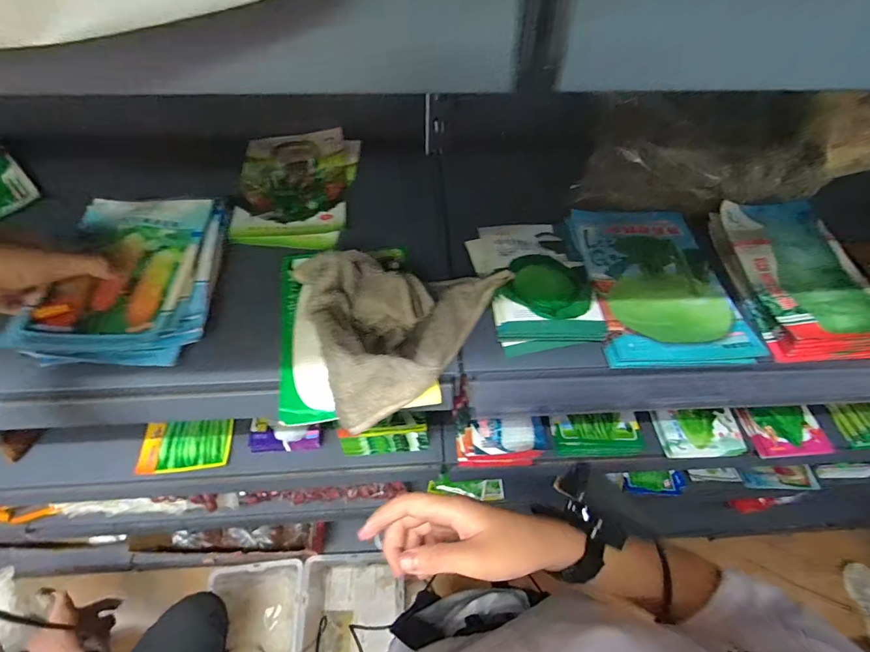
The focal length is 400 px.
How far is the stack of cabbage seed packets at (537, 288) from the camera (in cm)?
39.3
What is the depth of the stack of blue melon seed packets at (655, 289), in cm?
39.8
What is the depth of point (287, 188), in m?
0.469
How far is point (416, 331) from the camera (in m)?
0.317
